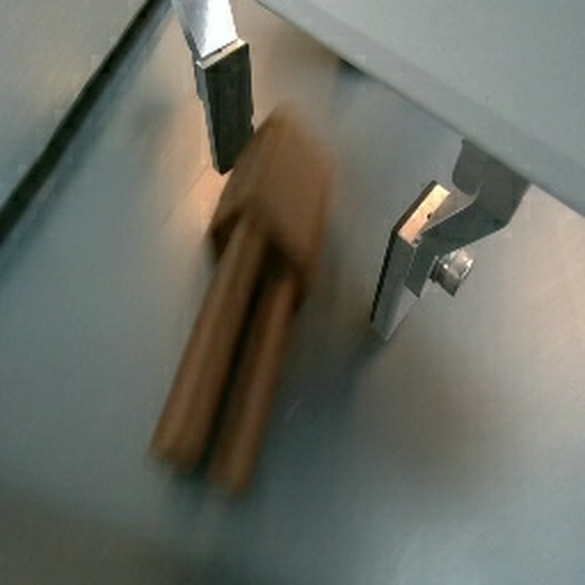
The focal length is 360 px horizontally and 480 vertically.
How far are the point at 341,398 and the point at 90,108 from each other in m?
0.187

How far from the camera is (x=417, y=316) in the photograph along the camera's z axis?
0.447 ft

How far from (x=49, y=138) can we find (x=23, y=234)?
4.1cm

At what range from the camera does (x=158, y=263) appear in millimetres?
153

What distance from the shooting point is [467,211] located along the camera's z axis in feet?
0.308

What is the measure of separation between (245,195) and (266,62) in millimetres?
130

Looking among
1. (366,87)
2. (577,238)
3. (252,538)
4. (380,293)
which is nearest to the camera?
(252,538)

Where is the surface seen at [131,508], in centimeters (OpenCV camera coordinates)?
(-4.8, 5.1, 11.0)

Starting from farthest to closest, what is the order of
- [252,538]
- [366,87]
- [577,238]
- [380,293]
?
[366,87]
[577,238]
[380,293]
[252,538]

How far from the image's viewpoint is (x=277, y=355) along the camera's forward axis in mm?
116

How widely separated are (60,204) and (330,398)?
146 millimetres

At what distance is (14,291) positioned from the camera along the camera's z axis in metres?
0.149

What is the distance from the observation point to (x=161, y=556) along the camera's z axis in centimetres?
10.4

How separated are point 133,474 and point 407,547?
8.7 centimetres

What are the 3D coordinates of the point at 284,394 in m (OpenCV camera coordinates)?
(-0.001, 0.027, 0.125)

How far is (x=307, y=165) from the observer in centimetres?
13.1

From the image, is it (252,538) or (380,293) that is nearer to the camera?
(252,538)

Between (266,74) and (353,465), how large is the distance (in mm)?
174

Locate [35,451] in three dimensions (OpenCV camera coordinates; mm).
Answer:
(-85, 40, 119)

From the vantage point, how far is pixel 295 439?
4.64 inches

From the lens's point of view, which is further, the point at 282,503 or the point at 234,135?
the point at 234,135

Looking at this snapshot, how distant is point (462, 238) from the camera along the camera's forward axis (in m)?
0.099
